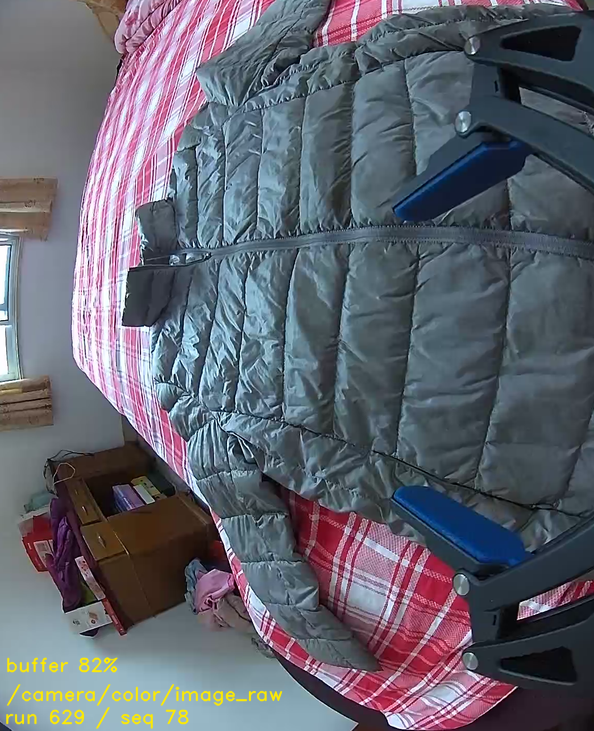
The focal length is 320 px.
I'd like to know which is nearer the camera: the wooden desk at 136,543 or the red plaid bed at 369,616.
The red plaid bed.
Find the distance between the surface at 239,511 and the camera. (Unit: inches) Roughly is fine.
14 inches.
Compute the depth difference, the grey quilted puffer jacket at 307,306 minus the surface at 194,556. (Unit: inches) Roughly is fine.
-45 inches.
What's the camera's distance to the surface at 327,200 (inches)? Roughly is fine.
9 inches.
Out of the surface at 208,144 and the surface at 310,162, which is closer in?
The surface at 310,162.
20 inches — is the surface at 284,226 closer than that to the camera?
Yes.
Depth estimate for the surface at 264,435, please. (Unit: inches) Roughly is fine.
12 inches.
